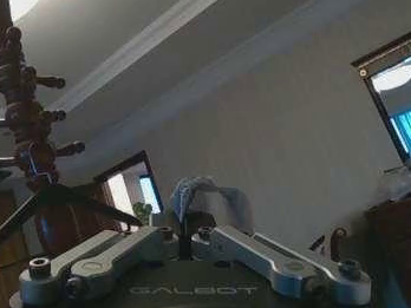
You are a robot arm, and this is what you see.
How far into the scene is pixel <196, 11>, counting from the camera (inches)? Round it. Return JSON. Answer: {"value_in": 124}
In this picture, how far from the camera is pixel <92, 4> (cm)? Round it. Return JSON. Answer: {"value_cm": 280}
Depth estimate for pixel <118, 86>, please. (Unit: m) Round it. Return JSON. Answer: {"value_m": 3.95}
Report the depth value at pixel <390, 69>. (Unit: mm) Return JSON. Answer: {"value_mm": 3385}
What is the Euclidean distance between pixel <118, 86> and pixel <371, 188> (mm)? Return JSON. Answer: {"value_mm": 2169}
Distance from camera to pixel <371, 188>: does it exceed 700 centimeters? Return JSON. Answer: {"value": false}
